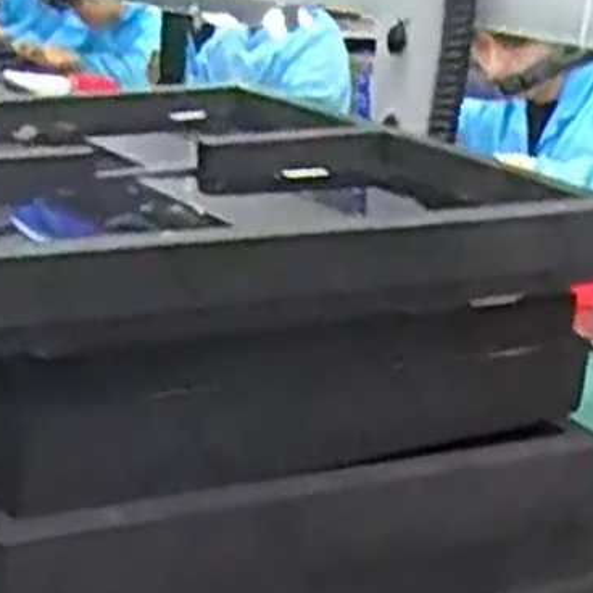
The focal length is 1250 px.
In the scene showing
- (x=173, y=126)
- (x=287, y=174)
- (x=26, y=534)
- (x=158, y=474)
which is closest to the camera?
(x=26, y=534)

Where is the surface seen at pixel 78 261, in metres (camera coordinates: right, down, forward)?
(-0.077, -0.012, 0.442)

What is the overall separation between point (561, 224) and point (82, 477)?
0.736 feet

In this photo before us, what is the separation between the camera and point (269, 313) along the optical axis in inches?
19.26

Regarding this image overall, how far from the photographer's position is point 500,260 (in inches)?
20.71

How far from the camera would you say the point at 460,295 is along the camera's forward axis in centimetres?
53.1

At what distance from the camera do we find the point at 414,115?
2.447 ft

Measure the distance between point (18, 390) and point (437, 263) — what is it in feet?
0.57

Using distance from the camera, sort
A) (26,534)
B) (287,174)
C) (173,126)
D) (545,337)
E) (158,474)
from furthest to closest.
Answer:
(173,126), (287,174), (545,337), (158,474), (26,534)

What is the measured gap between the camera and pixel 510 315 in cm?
56.7

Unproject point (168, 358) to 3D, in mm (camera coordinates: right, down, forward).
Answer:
(-49, 24, 475)

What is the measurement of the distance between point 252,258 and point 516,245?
11.9 cm

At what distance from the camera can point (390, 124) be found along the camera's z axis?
741 millimetres

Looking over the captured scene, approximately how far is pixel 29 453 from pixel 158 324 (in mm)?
69

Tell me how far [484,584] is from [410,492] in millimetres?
80

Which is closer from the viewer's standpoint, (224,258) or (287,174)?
(224,258)

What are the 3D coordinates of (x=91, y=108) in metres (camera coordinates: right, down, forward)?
(-0.131, -0.119, 0.806)

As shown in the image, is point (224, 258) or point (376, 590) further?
point (376, 590)

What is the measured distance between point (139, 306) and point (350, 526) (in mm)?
131

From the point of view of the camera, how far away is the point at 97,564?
467mm

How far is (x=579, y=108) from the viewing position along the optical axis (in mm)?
2160

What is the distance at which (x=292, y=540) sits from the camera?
0.49 metres
